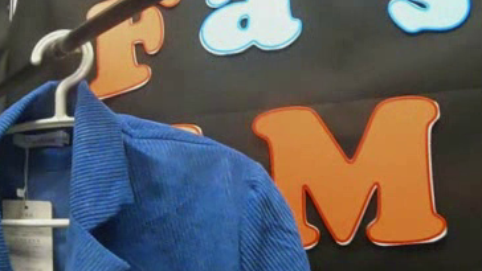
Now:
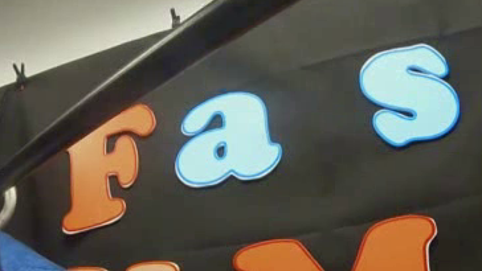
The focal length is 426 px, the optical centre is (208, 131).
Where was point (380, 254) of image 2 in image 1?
[387, 129]
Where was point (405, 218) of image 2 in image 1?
[412, 99]
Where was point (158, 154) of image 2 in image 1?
[183, 23]
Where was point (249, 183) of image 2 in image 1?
[270, 53]
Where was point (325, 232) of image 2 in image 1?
[338, 103]
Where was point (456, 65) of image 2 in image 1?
out of view
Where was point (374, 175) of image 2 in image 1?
[386, 56]
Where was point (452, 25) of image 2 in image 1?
out of view
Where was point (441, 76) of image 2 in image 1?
out of view
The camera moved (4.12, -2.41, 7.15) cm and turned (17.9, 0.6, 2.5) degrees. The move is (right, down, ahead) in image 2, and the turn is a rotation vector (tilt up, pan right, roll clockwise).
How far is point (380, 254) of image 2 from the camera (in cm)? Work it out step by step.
Same point in image 1: (387, 129)
Lens distortion: too large to triangulate
Estimated depth ≈ 70.5 cm
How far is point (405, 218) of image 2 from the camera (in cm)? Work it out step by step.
Same point in image 1: (412, 99)
Lens distortion: too large to triangulate
Estimated depth ≈ 71.6 cm
